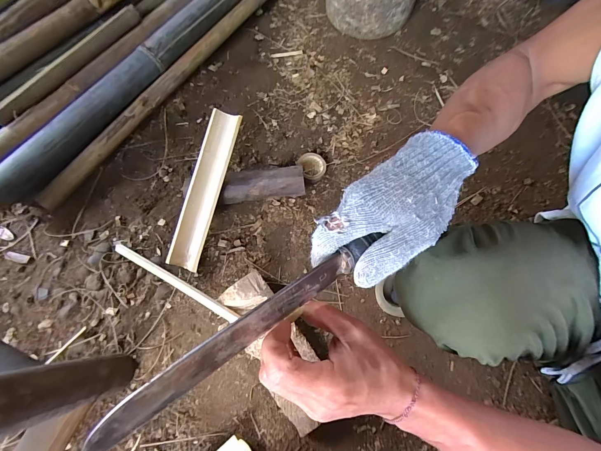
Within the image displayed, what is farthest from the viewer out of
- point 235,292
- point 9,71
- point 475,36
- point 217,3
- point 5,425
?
point 475,36

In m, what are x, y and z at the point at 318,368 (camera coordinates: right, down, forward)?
(0.013, 0.102, 0.208)

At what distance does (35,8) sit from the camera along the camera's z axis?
25.72 inches

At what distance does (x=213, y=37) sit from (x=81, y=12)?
0.980 feet

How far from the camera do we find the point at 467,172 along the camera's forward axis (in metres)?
0.233

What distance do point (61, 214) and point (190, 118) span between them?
1.263 feet

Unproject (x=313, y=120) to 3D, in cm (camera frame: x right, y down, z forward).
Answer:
(3.6, -28.2, 78.5)

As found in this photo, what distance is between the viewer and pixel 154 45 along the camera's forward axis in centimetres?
69.3

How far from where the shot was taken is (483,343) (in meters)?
0.229

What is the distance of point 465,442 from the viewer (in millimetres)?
224

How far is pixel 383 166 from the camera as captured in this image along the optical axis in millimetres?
250

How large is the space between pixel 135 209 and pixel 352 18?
780 millimetres

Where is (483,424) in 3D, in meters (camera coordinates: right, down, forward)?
(0.144, 0.157, 0.230)

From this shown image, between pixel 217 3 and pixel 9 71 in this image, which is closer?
pixel 9 71

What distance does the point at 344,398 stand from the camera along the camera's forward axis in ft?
0.667

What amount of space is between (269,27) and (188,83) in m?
0.316

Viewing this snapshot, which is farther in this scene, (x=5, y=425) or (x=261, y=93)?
(x=261, y=93)

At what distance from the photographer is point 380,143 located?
761 millimetres

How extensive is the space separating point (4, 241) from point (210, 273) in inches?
18.85

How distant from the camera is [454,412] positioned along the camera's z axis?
0.750 ft

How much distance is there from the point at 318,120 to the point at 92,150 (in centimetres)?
55.5

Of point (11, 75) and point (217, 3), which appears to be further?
point (217, 3)

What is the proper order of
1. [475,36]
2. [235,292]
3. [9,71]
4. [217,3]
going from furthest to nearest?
1. [475,36]
2. [217,3]
3. [9,71]
4. [235,292]
